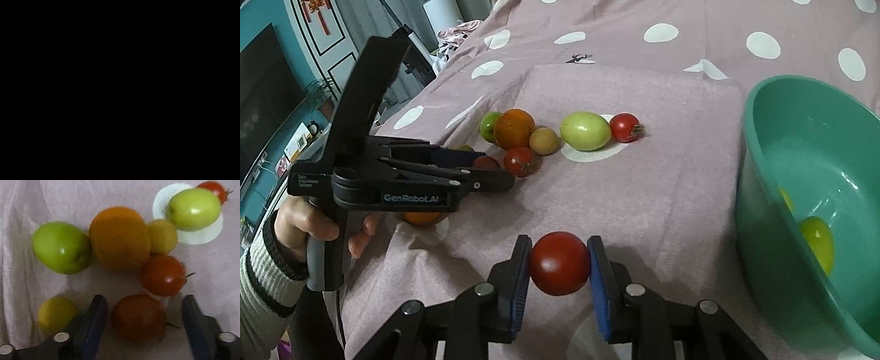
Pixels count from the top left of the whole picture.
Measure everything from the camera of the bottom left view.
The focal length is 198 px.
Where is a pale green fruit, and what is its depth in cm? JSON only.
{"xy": [193, 209], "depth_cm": 14.6}
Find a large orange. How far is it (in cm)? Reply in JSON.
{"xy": [119, 238], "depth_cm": 11.2}
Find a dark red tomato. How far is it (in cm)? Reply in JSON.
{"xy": [138, 316], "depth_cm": 10.3}
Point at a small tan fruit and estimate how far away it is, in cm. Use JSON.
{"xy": [162, 236], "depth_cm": 13.7}
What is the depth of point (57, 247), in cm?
11.3
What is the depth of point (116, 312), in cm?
10.6
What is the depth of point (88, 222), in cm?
15.6
